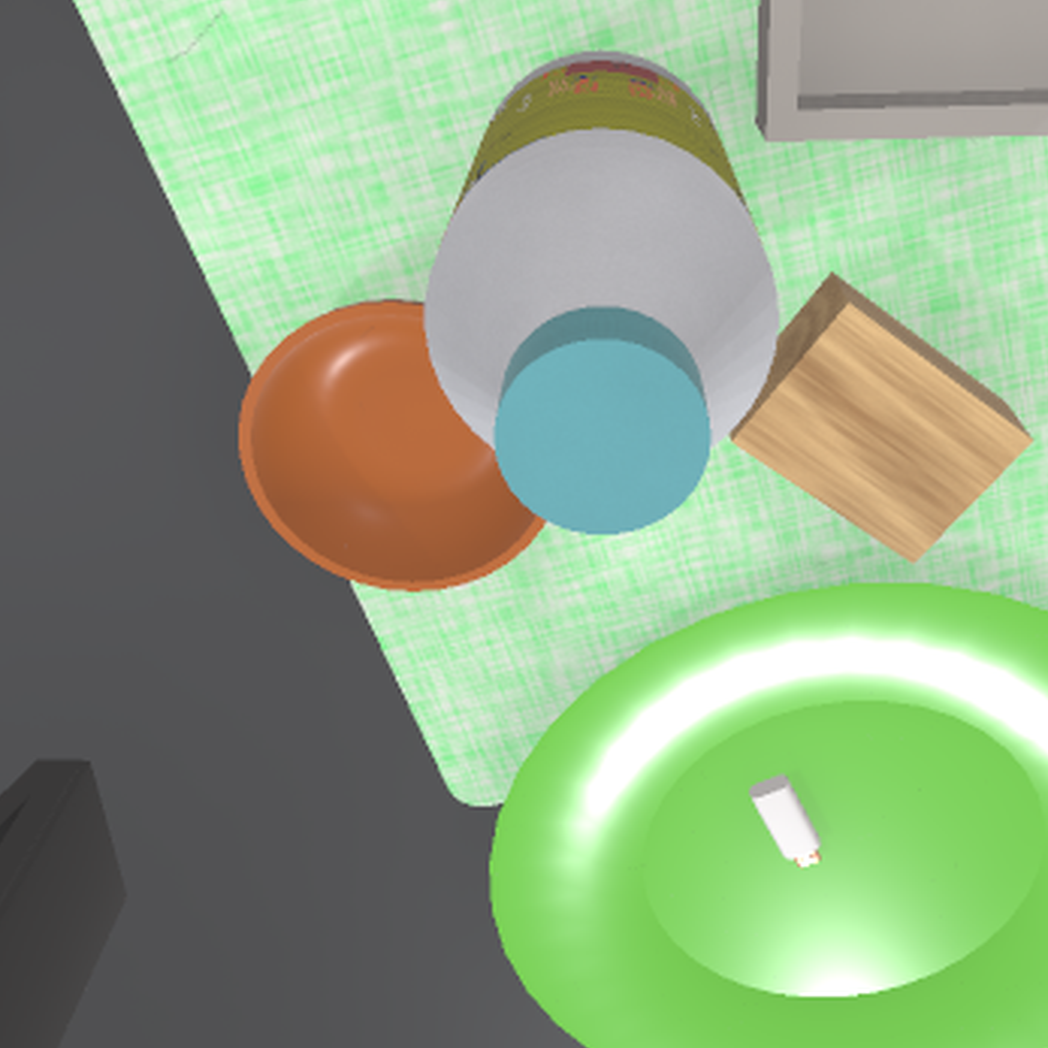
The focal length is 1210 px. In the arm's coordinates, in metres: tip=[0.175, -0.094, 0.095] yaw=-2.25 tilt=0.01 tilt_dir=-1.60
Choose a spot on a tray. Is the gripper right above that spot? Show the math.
Tray: at (1013, 28)
Going straight down, the gripper lands at: (609, 435)
Gap right in the picture: about 0.094 m
Gap up in the picture: about 0.035 m
Picture right, in the arm's axes = (cos(yaw), sin(yaw)) = (cos(-2.25), sin(-2.25)) = (-0.628, -0.778)
Picture up, in the arm's axes = (-sin(yaw), cos(yaw)) = (0.778, -0.628)
Move = gap right * picture right + gap up * picture up = 0.094 * (-0.628, -0.778) + 0.035 * (0.778, -0.628) = (-0.032, -0.095) m
Target = tip + move = (0.175, -0.094) + (-0.032, -0.095) = (0.143, -0.189) m
Length of the move = sqrt((-0.032)^2 + (-0.095)^2) = 0.100 m
Lined up (within 0.02 m)? 0.100 >= 0.02, so no
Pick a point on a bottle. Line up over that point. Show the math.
Bottle: at (602, 294)
Going straight down, the gripper lands at: (609, 435)
Gap right in the picture: about -0.001 m
Gap up in the picture: about 0.014 m
Picture right, in the arm's axes = (cos(yaw), sin(yaw)) = (cos(-2.25), sin(-2.25)) = (-0.628, -0.778)
Picture up, in the arm's axes = (-sin(yaw), cos(yaw)) = (0.778, -0.628)
Move = gap right * picture right + gap up * picture up = -0.001 * (-0.628, -0.778) + 0.014 * (0.778, -0.628) = (0.012, -0.008) m
Target = tip + move = (0.175, -0.094) + (0.012, -0.008) = (0.187, -0.102) m
Length of the move = sqrt(0.012^2 + (-0.008)^2) = 0.014 m
Lined up already (within 0.02 m)? 0.014 < 0.02, so yes
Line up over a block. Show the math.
Block: at (877, 421)
Going straight down, the gripper lands at: (609, 435)
Gap right in the picture: about 0.067 m
Gap up in the picture: about -0.055 m
Picture right, in the arm's axes = (cos(yaw), sin(yaw)) = (cos(-2.25), sin(-2.25)) = (-0.628, -0.778)
Picture up, in the arm's axes = (-sin(yaw), cos(yaw)) = (0.778, -0.628)
Move = gap right * picture right + gap up * picture up = 0.067 * (-0.628, -0.778) + (-0.055) * (0.778, -0.628) = (-0.085, -0.018) m
Target = tip + move = (0.175, -0.094) + (-0.085, -0.018) = (0.090, -0.112) m
Length of the move = sqrt((-0.085)^2 + (-0.018)^2) = 0.087 m
Lined up already (within 0.02 m)? 0.087 >= 0.02, so no
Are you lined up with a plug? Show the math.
Plug: at (786, 819)
Going straight down, the gripper lands at: (609, 435)
Gap right in the picture: about 0.056 m
Gap up in the picture: about -0.200 m
Picture right, in the arm's axes = (cos(yaw), sin(yaw)) = (cos(-2.25), sin(-2.25)) = (-0.628, -0.778)
Picture up, in the arm's axes = (-sin(yaw), cos(yaw)) = (0.778, -0.628)
Move = gap right * picture right + gap up * picture up = 0.056 * (-0.628, -0.778) + (-0.200) * (0.778, -0.628) = (-0.191, 0.082) m
Target = tip + move = (0.175, -0.094) + (-0.191, 0.082) = (-0.016, -0.012) m
Length of the move = sqrt((-0.191)^2 + 0.082^2) = 0.208 m
Lined up (within 0.02 m)? 0.208 >= 0.02, so no
